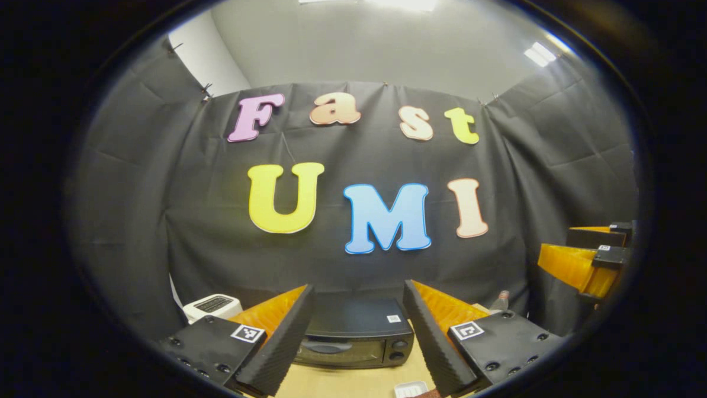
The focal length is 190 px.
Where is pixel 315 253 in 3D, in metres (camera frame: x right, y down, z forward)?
(-0.150, 0.245, 0.714)

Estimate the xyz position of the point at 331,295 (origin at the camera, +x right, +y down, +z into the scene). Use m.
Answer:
(-0.092, 0.452, 0.681)

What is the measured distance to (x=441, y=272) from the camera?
2.314 feet

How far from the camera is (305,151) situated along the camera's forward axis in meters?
0.81

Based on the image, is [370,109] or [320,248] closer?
[320,248]

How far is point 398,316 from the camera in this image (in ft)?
1.33

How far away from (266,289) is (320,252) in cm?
31.5

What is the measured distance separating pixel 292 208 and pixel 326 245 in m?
0.22

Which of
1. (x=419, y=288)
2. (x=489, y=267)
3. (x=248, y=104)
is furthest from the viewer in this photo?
(x=248, y=104)

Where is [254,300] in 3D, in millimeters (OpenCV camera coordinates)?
(-442, 510, 640)

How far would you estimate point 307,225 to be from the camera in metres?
0.74

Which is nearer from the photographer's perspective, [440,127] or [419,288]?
[419,288]

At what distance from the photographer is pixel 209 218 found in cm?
67.9

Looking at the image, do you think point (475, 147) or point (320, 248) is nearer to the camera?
point (320, 248)

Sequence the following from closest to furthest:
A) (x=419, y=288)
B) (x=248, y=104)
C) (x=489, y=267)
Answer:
(x=419, y=288)
(x=489, y=267)
(x=248, y=104)

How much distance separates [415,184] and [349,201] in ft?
0.99

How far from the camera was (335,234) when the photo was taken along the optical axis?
29.01 inches

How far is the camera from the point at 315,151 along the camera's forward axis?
2.651 ft

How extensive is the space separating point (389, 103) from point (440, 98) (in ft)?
1.21

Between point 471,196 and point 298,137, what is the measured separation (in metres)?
0.88

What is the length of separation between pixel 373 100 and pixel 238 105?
780mm

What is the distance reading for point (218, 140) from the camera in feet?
2.53

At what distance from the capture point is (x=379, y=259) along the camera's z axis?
725 millimetres
